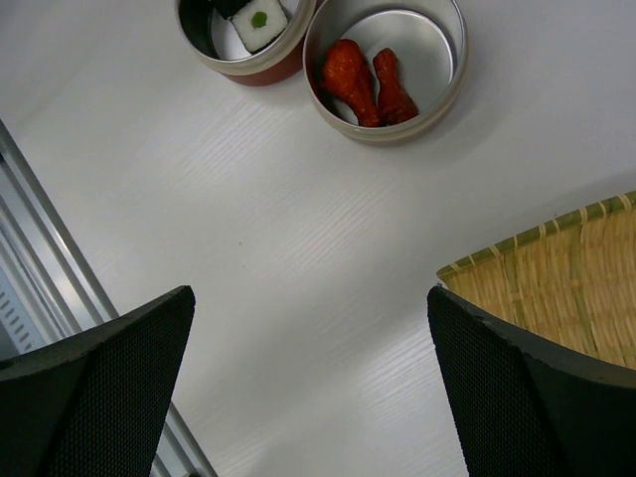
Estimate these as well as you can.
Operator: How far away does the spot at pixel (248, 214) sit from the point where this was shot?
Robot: 0.350 metres
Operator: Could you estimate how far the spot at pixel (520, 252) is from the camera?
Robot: 0.265 metres
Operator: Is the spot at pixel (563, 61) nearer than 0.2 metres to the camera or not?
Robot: no
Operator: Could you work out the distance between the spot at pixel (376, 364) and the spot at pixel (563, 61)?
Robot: 0.269 metres
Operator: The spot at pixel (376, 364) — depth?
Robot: 0.324 metres
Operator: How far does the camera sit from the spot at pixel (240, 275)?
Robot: 0.354 metres
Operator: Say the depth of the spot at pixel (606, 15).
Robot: 0.269 metres
